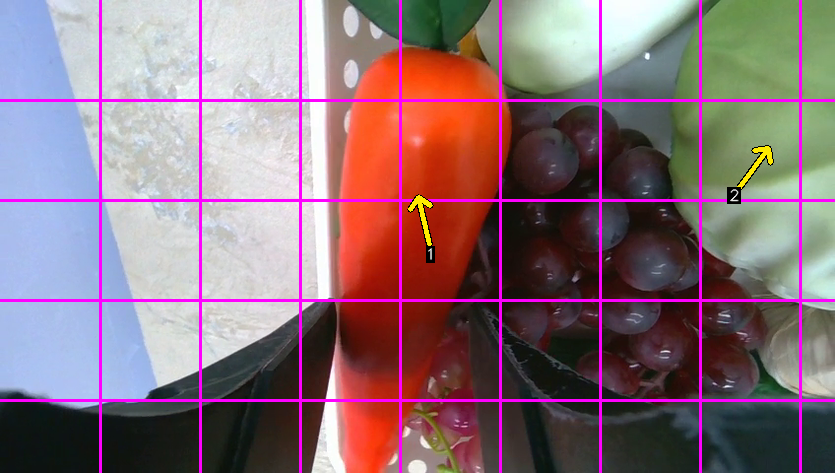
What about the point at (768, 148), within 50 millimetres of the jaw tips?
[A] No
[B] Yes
[A]
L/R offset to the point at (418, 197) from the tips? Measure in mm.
Right 6 millimetres.
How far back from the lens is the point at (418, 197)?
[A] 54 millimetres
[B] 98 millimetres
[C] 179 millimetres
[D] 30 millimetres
[B]
